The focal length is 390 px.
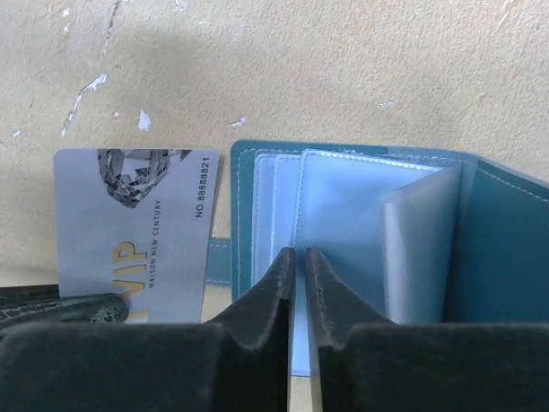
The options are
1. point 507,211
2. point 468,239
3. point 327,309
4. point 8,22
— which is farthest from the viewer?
point 8,22

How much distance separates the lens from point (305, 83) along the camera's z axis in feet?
0.464

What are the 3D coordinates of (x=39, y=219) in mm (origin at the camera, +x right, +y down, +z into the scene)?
(-99, 6, 172)

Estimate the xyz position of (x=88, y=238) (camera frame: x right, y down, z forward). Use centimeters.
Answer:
(-6.1, 1.1, 13.4)

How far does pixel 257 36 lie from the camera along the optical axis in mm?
140

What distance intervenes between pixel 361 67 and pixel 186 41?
0.208 feet

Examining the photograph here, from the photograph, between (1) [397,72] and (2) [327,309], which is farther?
(1) [397,72]

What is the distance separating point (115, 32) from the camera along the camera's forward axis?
0.146m

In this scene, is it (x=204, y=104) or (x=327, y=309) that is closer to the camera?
(x=327, y=309)

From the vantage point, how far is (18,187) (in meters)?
0.169

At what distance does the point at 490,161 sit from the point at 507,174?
0.020 metres

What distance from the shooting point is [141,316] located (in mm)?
160

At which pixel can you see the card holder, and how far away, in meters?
(527, 236), 0.100 meters

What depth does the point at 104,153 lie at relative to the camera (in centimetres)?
12.5

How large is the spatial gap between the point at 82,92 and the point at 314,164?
0.093 m

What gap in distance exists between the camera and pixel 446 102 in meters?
0.136

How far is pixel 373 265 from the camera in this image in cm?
14.5
